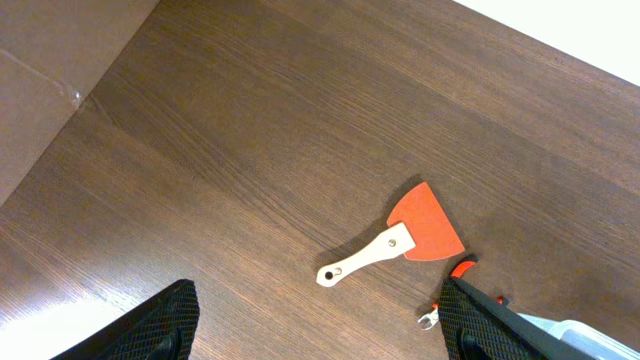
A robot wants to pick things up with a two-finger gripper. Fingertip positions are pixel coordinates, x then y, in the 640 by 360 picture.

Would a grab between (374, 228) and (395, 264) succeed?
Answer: Yes

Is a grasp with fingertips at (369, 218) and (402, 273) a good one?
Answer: Yes

